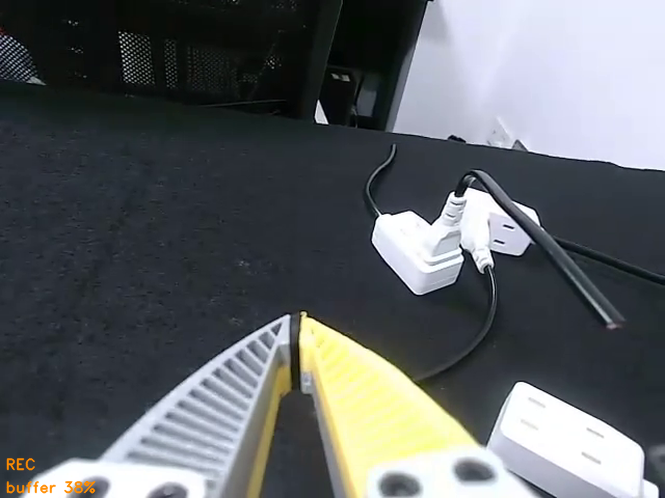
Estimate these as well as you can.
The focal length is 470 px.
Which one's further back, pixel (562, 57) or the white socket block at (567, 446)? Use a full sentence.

For pixel (562, 57) versus the white socket block at (567, 446), the deeper object is pixel (562, 57).

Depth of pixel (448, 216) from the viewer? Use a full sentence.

Pixel (448, 216) has a depth from the camera of 22.6 cm.

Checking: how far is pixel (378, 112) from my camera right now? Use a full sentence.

Pixel (378, 112) lies at roughly 201.1 cm from the camera.

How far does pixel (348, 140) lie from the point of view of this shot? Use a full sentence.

The estimated depth of pixel (348, 140) from the camera is 37.4 cm.

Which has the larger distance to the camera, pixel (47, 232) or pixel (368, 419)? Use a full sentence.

Between pixel (47, 232) and pixel (368, 419), the object deeper in the scene is pixel (47, 232).

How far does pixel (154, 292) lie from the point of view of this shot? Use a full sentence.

Pixel (154, 292) sits 21.9 cm from the camera.

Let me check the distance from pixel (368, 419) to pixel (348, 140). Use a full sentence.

The distance of pixel (368, 419) from pixel (348, 140) is about 30.5 cm.

